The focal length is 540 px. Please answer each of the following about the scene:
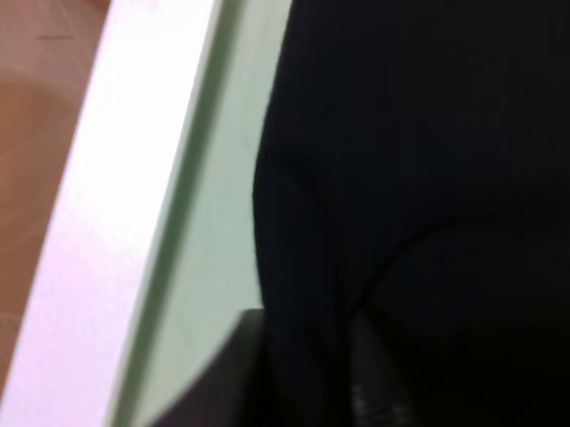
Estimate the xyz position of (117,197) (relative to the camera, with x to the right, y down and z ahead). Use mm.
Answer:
(-63, -5, 206)

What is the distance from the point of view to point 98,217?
0.675ft

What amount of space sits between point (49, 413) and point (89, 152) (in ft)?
0.32

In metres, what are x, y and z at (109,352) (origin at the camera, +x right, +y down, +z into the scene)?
(-0.064, 0.052, 0.201)

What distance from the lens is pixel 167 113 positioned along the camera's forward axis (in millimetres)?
208

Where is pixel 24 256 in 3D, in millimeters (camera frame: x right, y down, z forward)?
(-97, 17, 205)

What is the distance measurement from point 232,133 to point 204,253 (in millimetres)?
47

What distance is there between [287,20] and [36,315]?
0.15m

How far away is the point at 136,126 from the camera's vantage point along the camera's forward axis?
208 millimetres

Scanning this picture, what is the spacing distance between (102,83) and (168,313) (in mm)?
92

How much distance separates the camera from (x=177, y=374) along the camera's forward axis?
19.8 cm

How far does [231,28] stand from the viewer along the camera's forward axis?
0.683 ft

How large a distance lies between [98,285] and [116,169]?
0.144 ft

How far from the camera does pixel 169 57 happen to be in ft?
0.69

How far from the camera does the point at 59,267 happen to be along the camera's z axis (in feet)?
0.67

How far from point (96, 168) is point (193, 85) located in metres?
0.05

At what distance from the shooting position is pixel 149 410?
19.8cm

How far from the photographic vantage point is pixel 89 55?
0.21 meters
